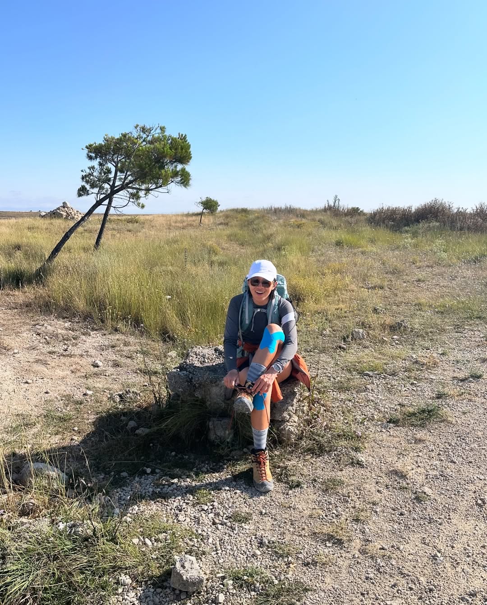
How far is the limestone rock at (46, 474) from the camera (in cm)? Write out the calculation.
Edge pixels: (18, 476), (67, 477)
Actual size ≈ 30.9 cm
Size in pixels = √((67 − 18)² + (477 − 476)²) = 49 px
Focal length ≈ 430 px
Distance from the camera = focal length × actual size / size in pixels = 430 × 30.9 / 49 = 271.2 cm
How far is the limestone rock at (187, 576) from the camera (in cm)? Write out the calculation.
Edge pixels: (188, 555), (188, 593)
Actual size ≈ 17.7 cm
Size in pixels = 593 − 555 = 38 px
Distance from the camera = focal length × actual size / size in pixels = 430 × 17.7 / 38 = 200.3 cm
